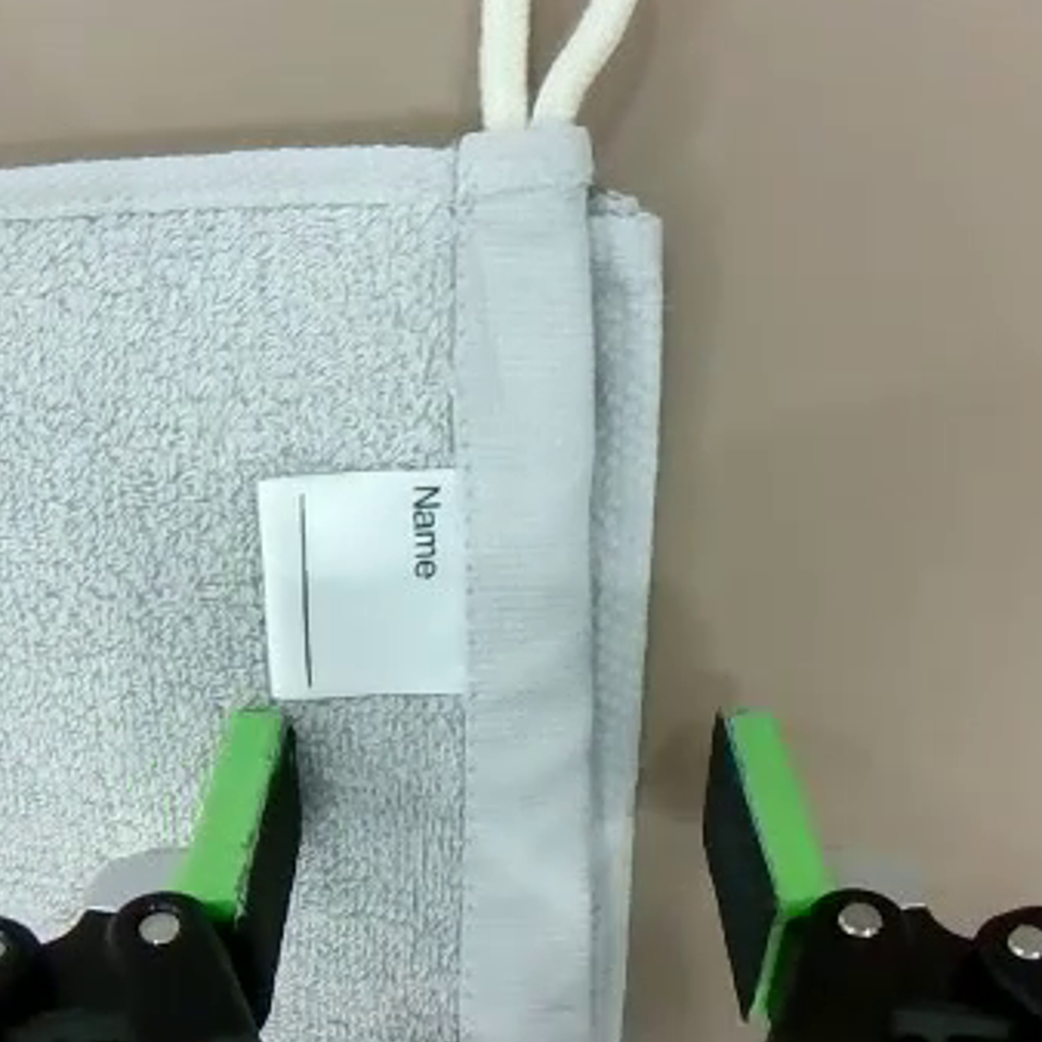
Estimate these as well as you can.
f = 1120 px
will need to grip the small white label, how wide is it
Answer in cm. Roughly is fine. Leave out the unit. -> 3
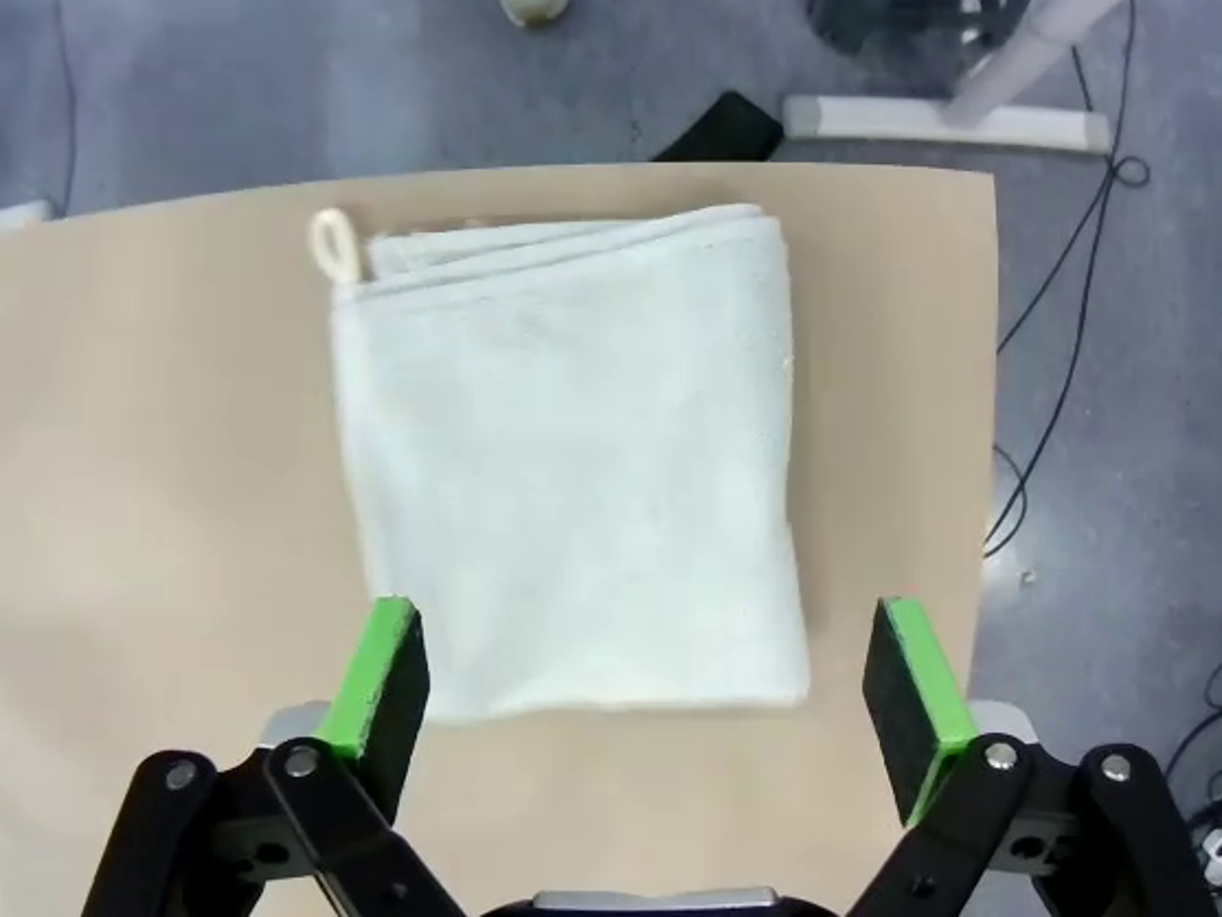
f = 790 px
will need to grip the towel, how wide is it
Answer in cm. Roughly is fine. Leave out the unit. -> 17
